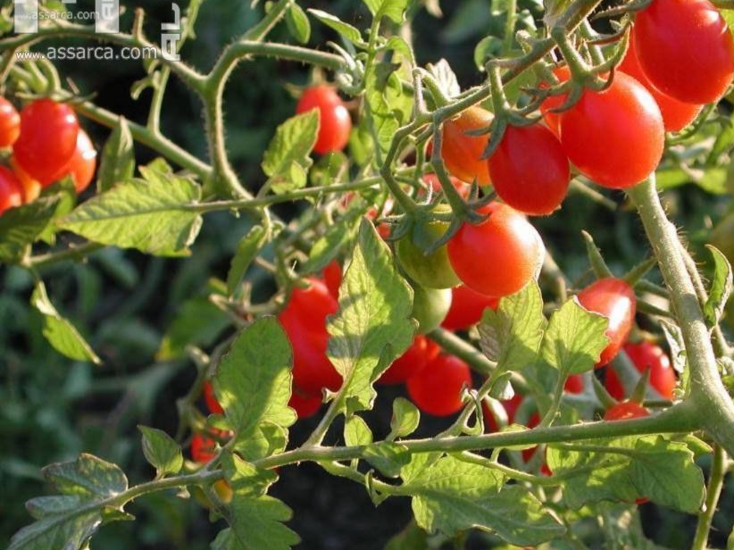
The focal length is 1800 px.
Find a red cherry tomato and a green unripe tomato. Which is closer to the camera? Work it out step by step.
Red cherry tomato: pixel (614, 134), depth ≈ 44.1 cm
Green unripe tomato: pixel (423, 262), depth ≈ 48.8 cm
Comparison: 44.1 < 48.8
Closer: red cherry tomato
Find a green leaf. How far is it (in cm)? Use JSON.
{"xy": [370, 320], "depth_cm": 45.5}
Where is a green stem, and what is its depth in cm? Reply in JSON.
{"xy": [696, 337], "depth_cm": 46.2}
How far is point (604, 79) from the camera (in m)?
0.45
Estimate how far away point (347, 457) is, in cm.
44.5
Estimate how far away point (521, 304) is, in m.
0.47
